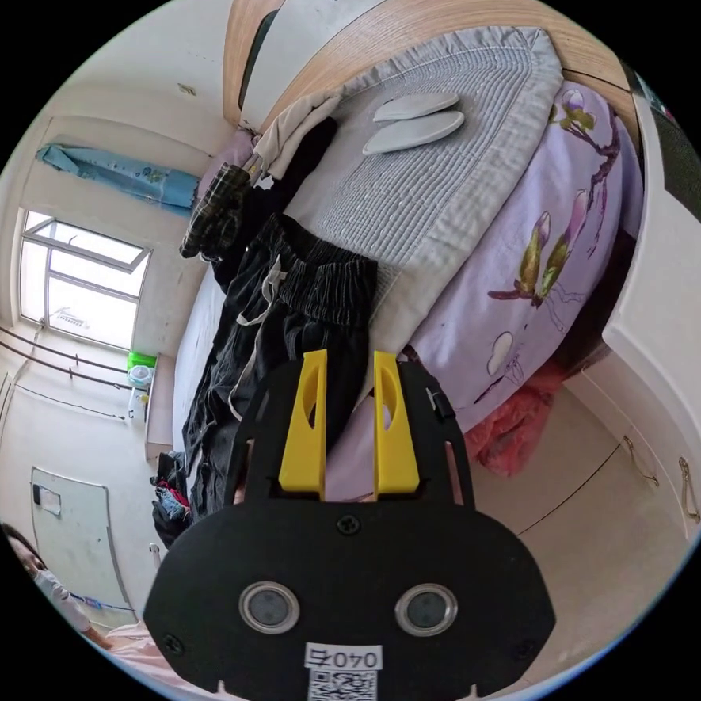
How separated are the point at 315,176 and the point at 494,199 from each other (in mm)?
412

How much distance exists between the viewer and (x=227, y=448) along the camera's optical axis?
1.185 ft

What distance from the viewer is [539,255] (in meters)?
0.108

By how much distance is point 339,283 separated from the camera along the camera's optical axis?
0.186 m

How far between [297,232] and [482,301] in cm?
30.7

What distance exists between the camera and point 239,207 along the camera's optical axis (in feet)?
1.368

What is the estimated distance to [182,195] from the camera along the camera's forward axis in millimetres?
1160

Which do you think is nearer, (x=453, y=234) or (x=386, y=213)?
(x=453, y=234)

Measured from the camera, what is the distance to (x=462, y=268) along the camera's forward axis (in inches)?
5.61

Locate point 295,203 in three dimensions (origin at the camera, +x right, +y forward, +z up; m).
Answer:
(-0.121, 0.418, 0.323)

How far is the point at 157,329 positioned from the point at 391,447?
2676 millimetres

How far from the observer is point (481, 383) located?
0.500 ft

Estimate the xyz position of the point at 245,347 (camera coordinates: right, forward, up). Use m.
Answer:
(-0.167, 0.332, 0.005)

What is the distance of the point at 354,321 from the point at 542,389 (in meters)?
0.408

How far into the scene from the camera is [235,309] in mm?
447

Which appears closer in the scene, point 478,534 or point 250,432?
point 478,534

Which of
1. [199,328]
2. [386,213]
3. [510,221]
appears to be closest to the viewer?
[510,221]

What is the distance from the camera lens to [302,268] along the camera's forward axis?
23.2 centimetres

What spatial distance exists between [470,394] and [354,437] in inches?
4.17

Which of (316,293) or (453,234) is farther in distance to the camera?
(316,293)

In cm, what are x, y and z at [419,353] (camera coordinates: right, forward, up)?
(5.2, 16.2, -0.2)

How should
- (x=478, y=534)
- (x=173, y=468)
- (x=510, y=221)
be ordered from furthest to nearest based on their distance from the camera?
1. (x=173, y=468)
2. (x=510, y=221)
3. (x=478, y=534)

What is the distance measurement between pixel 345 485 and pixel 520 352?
0.224 m
